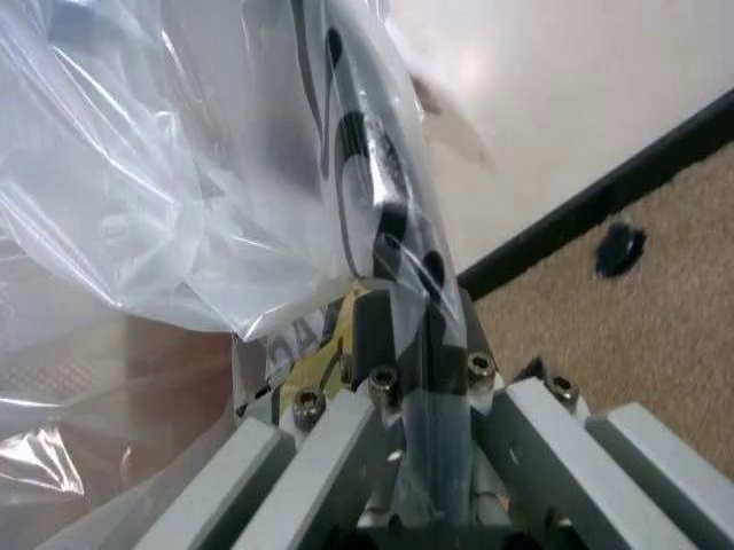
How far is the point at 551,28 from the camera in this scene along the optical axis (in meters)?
0.340

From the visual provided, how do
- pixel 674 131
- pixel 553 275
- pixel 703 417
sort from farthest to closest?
pixel 553 275 > pixel 674 131 > pixel 703 417

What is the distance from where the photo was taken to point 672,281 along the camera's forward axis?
382 mm

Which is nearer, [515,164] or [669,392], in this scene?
[669,392]

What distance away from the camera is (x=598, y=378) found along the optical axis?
398 mm

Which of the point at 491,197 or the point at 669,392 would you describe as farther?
the point at 491,197

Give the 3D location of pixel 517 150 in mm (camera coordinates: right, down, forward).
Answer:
(171, -106, 413)

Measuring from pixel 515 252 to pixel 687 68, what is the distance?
217 millimetres

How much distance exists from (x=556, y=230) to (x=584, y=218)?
32mm

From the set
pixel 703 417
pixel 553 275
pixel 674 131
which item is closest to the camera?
pixel 703 417

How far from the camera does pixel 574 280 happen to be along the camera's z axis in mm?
455

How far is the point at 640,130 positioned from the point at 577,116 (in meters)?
0.072

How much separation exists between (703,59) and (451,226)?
0.881 ft

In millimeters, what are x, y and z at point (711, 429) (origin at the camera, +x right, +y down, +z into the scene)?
(300, 98, 319)

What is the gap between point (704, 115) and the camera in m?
0.381

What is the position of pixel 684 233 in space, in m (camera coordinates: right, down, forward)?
(0.340, -0.036, 0.390)

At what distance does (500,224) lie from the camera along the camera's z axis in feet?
1.548

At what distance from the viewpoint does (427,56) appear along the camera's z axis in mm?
356

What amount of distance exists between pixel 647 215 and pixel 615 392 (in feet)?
0.530

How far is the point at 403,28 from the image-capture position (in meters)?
0.342

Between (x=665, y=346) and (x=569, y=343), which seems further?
(x=569, y=343)

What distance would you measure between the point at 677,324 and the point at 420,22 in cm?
33.6

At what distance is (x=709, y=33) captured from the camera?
0.339 metres
